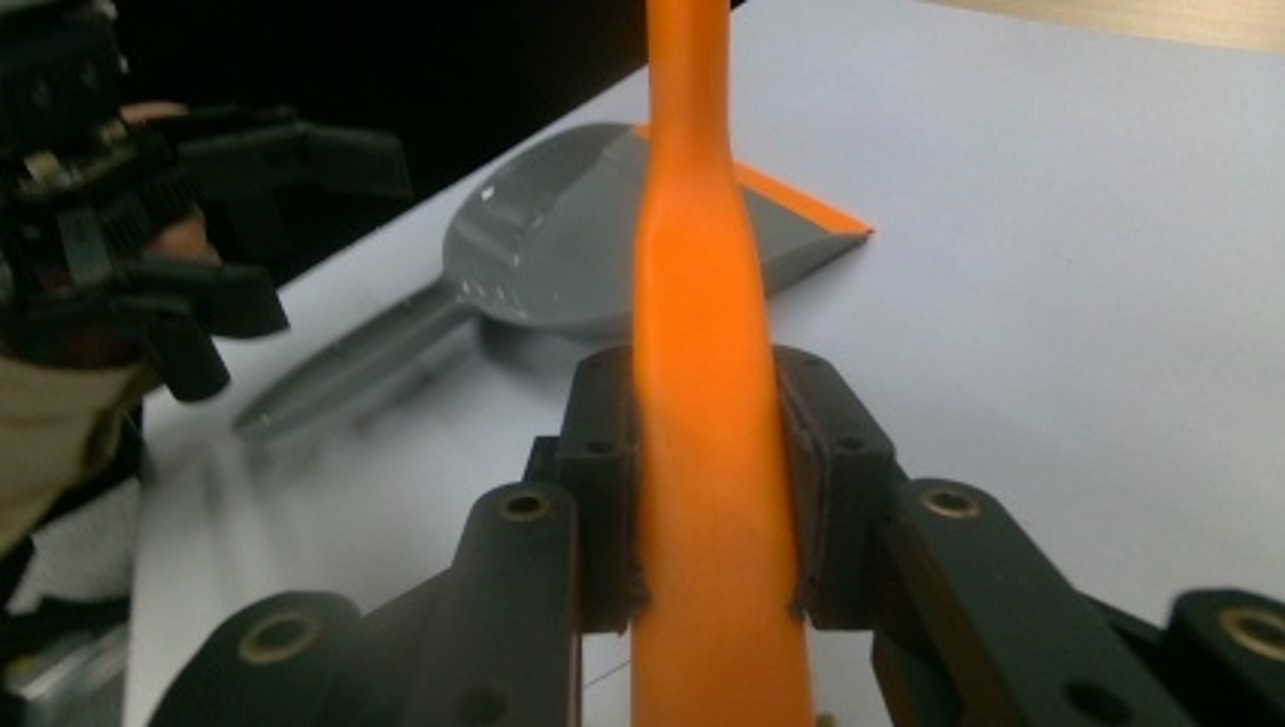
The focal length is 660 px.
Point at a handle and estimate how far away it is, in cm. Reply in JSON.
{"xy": [380, 343], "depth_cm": 26.5}
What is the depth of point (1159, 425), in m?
0.180
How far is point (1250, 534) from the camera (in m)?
0.157
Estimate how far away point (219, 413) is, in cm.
33.8
